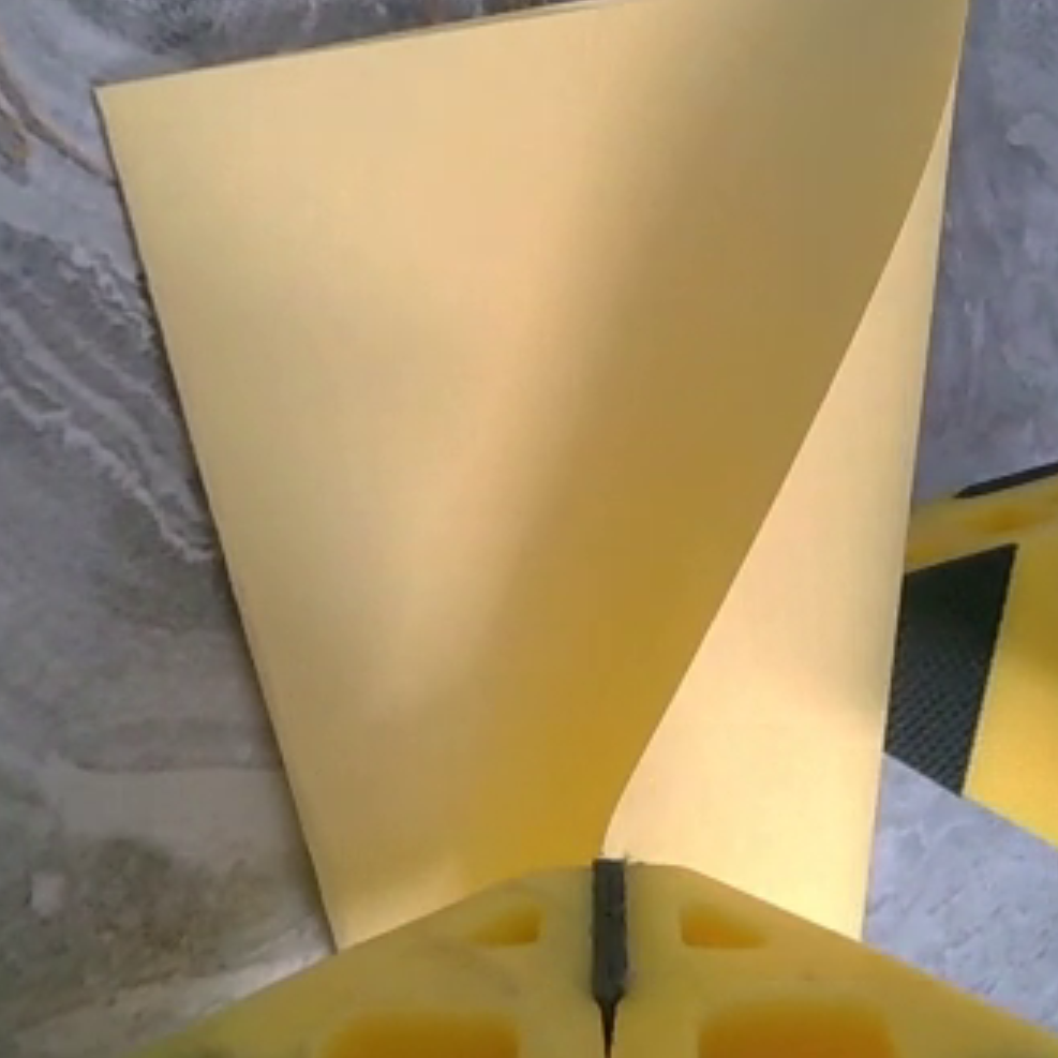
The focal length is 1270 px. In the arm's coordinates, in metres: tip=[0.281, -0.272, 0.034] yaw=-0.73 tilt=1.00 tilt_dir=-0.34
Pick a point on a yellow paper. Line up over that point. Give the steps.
Yellow paper: at (548, 303)
Where the gripper would land: (451, 890)
Gap right in the image ~ 0.008 m
Gap up in the image ~ 0.046 m
Image right, in the arm's axes = (cos(yaw), sin(yaw)) = (cos(-0.73), sin(-0.73)) = (0.745, -0.667)
Image up, in the arm's axes = (-sin(yaw), cos(yaw)) = (0.667, 0.745)
Move = gap right * image right + gap up * image up = 0.008 * (0.745, -0.667) + 0.046 * (0.667, 0.745) = (0.037, 0.029) m
Goal = tip + move = (0.281, -0.272) + (0.037, 0.029) = (0.318, -0.243) m
Distance to move = sqrt(0.037**2 + 0.029**2) = 0.047 m
Lined up before the move (within 0.02 m)? 0.047 >= 0.02, so no
